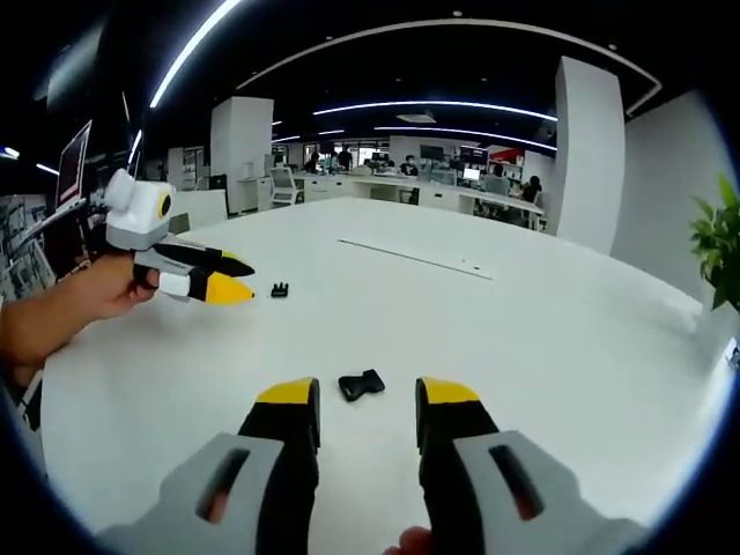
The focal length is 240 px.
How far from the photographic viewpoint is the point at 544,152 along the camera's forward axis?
12.714 ft

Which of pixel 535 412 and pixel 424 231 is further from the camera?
pixel 424 231

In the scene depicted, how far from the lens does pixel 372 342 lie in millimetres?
230

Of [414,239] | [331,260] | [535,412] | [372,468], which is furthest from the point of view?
[414,239]

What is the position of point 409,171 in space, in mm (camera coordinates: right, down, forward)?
(777, -2106, 4396)

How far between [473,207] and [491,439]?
281.8 cm

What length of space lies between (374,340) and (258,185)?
4239 millimetres

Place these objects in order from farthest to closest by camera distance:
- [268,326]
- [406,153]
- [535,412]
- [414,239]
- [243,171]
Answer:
1. [406,153]
2. [243,171]
3. [414,239]
4. [268,326]
5. [535,412]

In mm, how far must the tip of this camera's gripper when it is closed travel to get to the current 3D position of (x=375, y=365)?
75

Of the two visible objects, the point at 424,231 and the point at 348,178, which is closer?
the point at 424,231

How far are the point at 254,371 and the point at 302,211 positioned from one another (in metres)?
0.80

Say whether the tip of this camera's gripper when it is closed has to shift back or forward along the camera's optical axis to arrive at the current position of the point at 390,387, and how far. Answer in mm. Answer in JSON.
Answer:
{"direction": "forward", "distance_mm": 51}

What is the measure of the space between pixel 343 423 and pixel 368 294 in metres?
0.19

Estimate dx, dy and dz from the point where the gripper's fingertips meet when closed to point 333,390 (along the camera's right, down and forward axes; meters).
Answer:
(-0.039, 0.028, 0.045)

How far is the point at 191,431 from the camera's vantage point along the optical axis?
0.367ft

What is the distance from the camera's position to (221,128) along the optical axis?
3.63 metres

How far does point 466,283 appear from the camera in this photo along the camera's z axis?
370 mm

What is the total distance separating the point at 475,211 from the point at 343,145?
4205 mm

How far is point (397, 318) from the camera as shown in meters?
0.27

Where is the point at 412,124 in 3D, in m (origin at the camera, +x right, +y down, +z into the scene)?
(0.983, -3.614, 4.814)

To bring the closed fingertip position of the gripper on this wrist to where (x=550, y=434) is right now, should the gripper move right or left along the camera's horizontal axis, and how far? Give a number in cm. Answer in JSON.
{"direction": "right", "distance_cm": 12.7}

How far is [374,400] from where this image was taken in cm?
16.6

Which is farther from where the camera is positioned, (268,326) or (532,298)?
(532,298)

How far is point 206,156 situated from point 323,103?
9.703 ft

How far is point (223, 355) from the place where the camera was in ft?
0.62

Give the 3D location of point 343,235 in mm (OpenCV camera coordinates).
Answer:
(-61, -107, 574)

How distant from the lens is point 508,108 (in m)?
3.21
